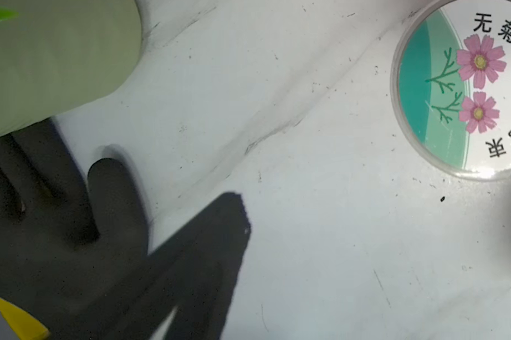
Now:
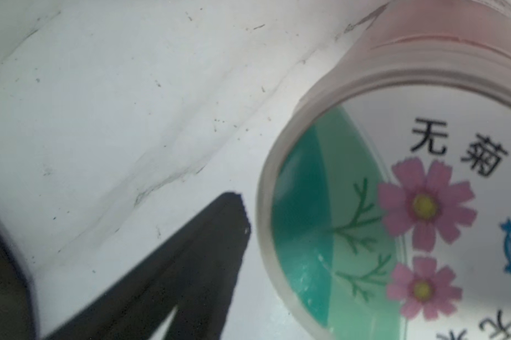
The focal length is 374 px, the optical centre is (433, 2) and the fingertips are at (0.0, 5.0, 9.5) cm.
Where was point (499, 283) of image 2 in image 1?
out of view
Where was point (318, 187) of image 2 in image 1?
[425, 54]
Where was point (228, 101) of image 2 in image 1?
[324, 69]
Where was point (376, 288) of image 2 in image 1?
[453, 114]
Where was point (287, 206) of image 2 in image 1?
[407, 67]
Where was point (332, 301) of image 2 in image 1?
[428, 125]
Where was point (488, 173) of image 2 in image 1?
out of view
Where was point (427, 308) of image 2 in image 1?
[480, 125]
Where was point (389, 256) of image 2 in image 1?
[461, 93]
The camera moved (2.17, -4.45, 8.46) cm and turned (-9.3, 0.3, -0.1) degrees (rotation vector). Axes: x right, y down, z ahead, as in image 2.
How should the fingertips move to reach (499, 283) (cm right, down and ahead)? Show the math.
Match in image 1: out of view, so can't triangulate
Depth ≈ 8.5 cm
Right of the camera ≈ 1.5 cm
Down from the camera ≈ 6.0 cm
From the fingertips = (right, down, depth) - fingertips = (1.5, 6.0, 8.5) - (0.0, 5.0, 9.5) = (1.5, 1.0, -1.0) cm
Between the fingers? yes
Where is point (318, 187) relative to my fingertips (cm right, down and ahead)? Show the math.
Match in image 1: (425, 54)
Lens distortion: small
Without the rotation = (425, 54) rotated by (9.3, -0.3, 0.1) degrees = (423, -7)
Parallax in y = -7 - 187 = -194 px
Pixels from centre = -7 - 2 = -9 px
Depth = (focal length · move down - pixels from centre · move ahead) / parallax = (374 · (-4.45) - (-9) · 8.46) / (-194) = (-1664.3 - (-76.14)) / (-194) = -1588.16 / (-194) = 8.2 cm
Right of the camera ≈ -2.5 cm
Down from the camera ≈ 3.8 cm
From the fingertips = (right, down, depth) - fingertips = (-2.5, 3.8, 8.2) - (0.0, 5.0, 9.5) = (-2.5, -1.2, -1.3) cm
Between the fingers? maybe
